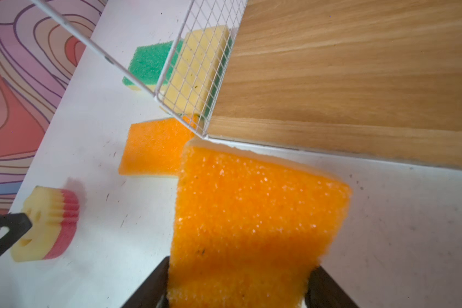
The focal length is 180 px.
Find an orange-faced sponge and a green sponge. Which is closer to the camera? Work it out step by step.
Orange-faced sponge: pixel (262, 209), depth ≈ 7.0 cm
Green sponge: pixel (147, 63), depth ≈ 29.0 cm
Compare the depths: 7.0 < 29.0
Closer: orange-faced sponge
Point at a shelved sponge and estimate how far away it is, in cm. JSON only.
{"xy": [51, 206], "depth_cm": 26.7}
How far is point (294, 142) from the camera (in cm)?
16.3
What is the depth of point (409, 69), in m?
0.14
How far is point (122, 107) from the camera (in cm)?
32.6
